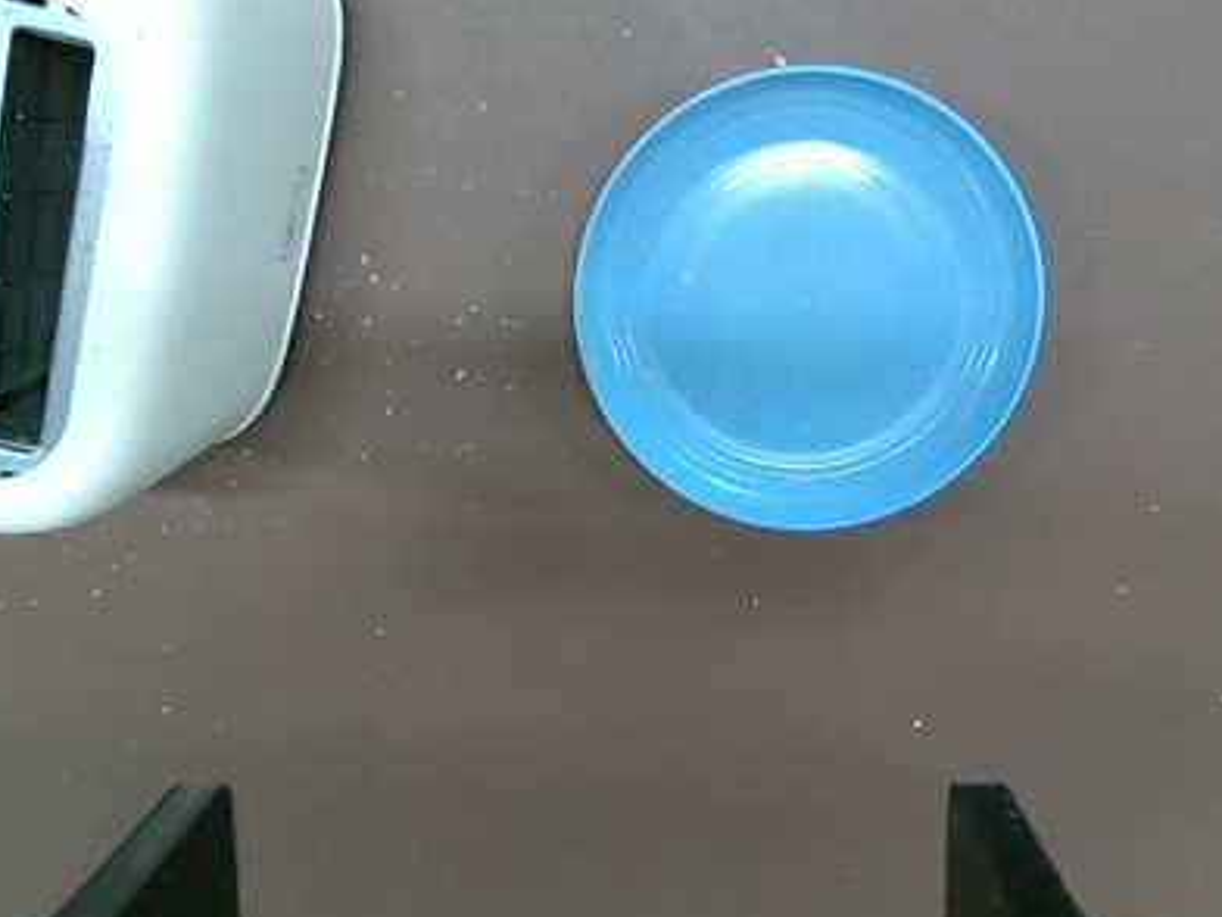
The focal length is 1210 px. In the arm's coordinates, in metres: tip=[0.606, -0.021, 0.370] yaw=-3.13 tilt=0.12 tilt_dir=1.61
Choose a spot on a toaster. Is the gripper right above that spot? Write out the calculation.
Toaster: pixel (138, 20)
Going straight down, the gripper lands at: (645, 323)
Gap right in the image ≈ -0.144 m
Gap up in the image ≈ 0.121 m
Image right, in the arm's axes = (cos(yaw), sin(yaw)) = (cos(-3.13), sin(-3.13)) = (-1.000, -0.012)
Image up, in the arm's axes = (-sin(yaw), cos(yaw)) = (0.012, -1.000)
Move = gap right × image right + gap up × image up = -0.144 × (-1.000, -0.012) + 0.121 × (0.012, -1.000) = (0.145, -0.119) m
Goal = tip + move = (0.606, -0.021) + (0.145, -0.119) = (0.751, -0.140) m
Length of the move = √(0.145² + (-0.119)²) = 0.188 m
Lined up (within 0.02 m)? 0.188 ≥ 0.02, so no
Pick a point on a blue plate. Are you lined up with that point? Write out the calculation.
Blue plate: pixel (808, 260)
Going straight down, the gripper lands at: (645, 323)
Gap right in the image ≈ 0.071 m
Gap up in the image ≈ 0.025 m
Image right, in the arm's axes = (cos(yaw), sin(yaw)) = (cos(-3.13), sin(-3.13)) = (-1.000, -0.012)
Image up, in the arm's axes = (-sin(yaw), cos(yaw)) = (0.012, -1.000)
Move = gap right × image right + gap up × image up = 0.071 × (-1.000, -0.012) + 0.025 × (0.012, -1.000) = (-0.071, -0.026) m
Goal = tip + move = (0.606, -0.021) + (-0.071, -0.026) = (0.535, -0.047) m
Length of the move = √((-0.071)² + (-0.026)²) = 0.076 m
Lined up (within 0.02 m)? 0.076 ≥ 0.02, so no
